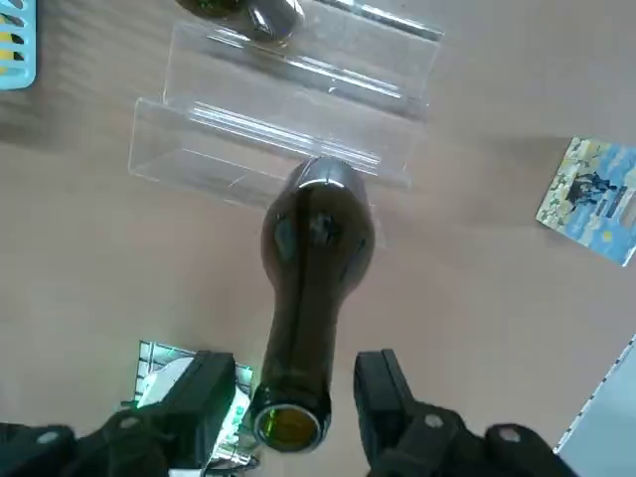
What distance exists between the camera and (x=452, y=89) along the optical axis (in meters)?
0.495

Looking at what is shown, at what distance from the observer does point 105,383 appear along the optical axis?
693 millimetres

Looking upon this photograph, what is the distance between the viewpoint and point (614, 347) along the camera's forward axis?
62.2cm

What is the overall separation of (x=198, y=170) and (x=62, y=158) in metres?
0.199

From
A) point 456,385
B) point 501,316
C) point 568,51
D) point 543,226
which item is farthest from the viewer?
point 456,385

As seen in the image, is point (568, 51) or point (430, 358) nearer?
point (568, 51)

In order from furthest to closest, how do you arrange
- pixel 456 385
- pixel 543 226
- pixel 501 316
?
pixel 456 385 > pixel 501 316 > pixel 543 226

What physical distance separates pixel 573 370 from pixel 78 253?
2.734 ft

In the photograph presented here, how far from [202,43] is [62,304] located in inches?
18.88

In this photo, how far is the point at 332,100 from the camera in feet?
1.660

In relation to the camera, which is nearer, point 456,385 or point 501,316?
point 501,316

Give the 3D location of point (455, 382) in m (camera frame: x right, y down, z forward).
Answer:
(0.232, 0.241, 0.660)

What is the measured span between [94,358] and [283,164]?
19.21 inches

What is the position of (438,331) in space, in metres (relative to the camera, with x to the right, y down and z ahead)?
(0.192, 0.145, 0.625)

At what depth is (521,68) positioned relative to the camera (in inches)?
18.99

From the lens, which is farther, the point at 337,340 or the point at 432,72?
the point at 337,340

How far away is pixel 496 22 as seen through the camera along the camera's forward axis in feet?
1.528

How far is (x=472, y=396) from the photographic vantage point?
669 millimetres

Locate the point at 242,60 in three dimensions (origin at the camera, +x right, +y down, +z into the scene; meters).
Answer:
(-0.101, -0.235, 0.493)

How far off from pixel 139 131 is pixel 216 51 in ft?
0.506

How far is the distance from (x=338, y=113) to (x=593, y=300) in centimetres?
48.6

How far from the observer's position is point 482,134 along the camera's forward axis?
0.513 m

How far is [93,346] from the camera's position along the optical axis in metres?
0.665
